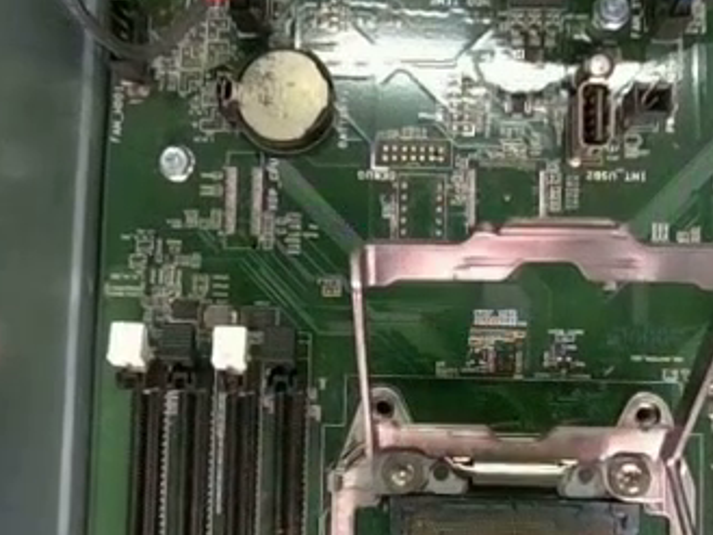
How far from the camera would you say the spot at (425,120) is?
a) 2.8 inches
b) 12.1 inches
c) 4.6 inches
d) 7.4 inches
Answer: d) 7.4 inches
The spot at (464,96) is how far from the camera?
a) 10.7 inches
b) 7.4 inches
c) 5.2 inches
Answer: b) 7.4 inches
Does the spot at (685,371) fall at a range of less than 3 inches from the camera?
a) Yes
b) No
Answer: b) No
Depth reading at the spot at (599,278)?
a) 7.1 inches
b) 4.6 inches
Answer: a) 7.1 inches
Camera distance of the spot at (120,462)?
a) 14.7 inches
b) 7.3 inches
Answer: b) 7.3 inches
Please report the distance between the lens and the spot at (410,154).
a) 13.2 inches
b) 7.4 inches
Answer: b) 7.4 inches
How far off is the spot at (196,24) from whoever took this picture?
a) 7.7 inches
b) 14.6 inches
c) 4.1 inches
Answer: a) 7.7 inches
